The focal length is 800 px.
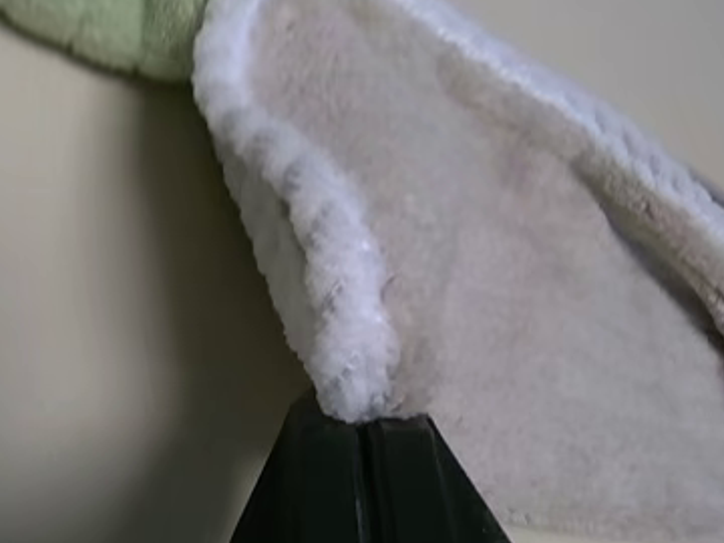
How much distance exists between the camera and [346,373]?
0.359 feet

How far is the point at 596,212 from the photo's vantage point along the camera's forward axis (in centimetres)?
20.9

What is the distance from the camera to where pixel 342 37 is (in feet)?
0.521

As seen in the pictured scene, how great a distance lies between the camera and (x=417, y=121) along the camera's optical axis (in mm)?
170

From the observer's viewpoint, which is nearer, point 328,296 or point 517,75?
point 328,296

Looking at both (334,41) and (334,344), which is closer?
(334,344)

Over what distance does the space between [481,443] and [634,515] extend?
5.7 cm

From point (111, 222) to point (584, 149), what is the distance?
0.373ft

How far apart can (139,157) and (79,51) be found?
0.074 ft

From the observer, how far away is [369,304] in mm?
115

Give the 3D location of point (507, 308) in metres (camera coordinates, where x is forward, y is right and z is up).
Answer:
(0.178, 0.031, -0.009)

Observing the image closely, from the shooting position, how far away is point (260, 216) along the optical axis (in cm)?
12.6

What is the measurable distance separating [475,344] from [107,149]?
0.273 ft

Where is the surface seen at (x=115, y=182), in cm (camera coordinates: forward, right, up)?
(14.7, -4.6, 1.7)

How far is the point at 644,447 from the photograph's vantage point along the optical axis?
0.196 metres

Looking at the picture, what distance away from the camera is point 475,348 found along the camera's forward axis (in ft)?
0.546

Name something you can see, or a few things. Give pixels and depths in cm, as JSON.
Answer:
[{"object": "towel", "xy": [515, 296], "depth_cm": 18.1}]
